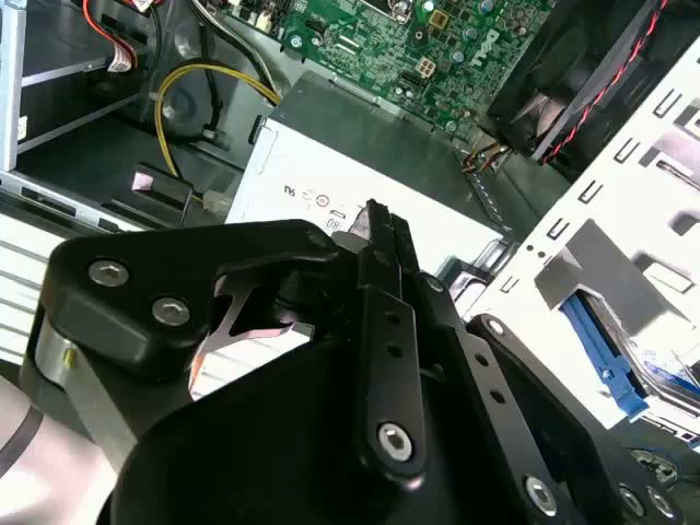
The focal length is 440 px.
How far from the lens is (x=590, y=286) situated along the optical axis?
0.374 m

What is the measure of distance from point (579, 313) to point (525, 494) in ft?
1.155

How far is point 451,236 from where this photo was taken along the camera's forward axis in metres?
0.227

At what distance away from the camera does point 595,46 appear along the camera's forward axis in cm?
19.7

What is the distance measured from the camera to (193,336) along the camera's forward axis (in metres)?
0.073

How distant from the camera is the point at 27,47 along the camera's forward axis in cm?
22.2

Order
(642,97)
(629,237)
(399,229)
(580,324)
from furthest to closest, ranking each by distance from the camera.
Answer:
1. (629,237)
2. (580,324)
3. (642,97)
4. (399,229)

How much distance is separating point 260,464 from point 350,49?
30.6 cm

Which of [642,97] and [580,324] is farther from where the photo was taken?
[580,324]

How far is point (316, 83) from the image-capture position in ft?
0.998

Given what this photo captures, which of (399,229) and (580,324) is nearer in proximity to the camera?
(399,229)

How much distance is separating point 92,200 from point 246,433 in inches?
8.00

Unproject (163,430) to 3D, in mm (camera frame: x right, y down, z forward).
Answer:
(-27, 25, 62)

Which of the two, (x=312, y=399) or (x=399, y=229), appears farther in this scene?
(x=399, y=229)

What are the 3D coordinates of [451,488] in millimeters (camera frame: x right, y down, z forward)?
(17, 37, 69)

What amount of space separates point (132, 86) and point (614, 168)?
31.3cm

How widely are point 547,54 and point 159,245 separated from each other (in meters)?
0.233

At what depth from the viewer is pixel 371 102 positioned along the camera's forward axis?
0.334m

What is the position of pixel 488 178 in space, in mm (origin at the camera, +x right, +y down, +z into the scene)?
(99, -57, 307)

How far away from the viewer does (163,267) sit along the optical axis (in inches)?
3.33

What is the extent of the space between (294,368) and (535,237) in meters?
0.167

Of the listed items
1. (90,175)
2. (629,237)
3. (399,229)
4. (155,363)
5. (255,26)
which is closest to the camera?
(155,363)

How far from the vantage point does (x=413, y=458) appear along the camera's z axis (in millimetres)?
63
